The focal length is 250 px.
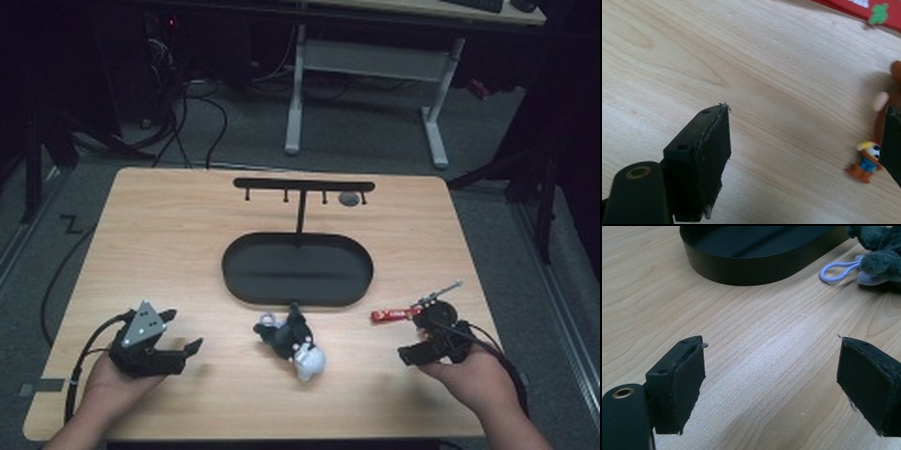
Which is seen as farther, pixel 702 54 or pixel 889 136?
pixel 702 54

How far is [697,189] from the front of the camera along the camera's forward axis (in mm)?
73

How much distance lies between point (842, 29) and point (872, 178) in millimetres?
92

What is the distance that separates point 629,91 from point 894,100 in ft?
0.49

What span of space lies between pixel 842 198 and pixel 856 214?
0.043 feet

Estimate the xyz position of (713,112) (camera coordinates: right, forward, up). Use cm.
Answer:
(-1.4, 9.6, 0.0)

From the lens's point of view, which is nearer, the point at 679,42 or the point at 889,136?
the point at 889,136

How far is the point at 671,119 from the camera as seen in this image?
0.505ft

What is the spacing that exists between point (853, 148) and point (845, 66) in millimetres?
51

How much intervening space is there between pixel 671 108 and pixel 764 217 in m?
0.09

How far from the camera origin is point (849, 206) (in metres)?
0.14

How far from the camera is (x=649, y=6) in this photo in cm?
15.5

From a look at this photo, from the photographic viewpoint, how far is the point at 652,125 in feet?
0.51

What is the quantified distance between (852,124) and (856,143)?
12mm

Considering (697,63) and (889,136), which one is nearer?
(889,136)

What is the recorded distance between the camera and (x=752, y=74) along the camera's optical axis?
0.15 meters

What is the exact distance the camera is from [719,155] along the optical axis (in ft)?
0.30

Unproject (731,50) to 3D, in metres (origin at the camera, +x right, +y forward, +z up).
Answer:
(-0.011, 0.150, 0.037)

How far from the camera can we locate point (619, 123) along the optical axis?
15.7 centimetres

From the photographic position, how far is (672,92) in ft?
0.50

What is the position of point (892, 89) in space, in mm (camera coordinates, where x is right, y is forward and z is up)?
(86, 140, 14)
